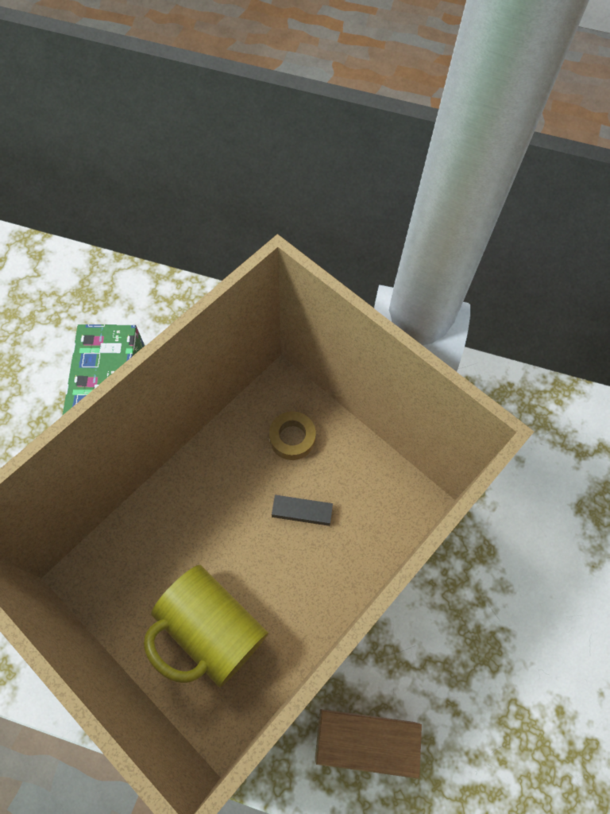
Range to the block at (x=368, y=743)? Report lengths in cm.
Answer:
59.2 cm, roughly.
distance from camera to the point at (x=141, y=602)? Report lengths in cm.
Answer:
67.5 cm or so.
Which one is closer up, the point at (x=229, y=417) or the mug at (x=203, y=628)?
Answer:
It's the mug at (x=203, y=628).
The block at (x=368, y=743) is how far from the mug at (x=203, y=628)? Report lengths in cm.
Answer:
Roughly 19.0 cm in a straight line.
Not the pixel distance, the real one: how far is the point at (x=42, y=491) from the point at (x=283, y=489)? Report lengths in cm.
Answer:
About 26.9 cm.
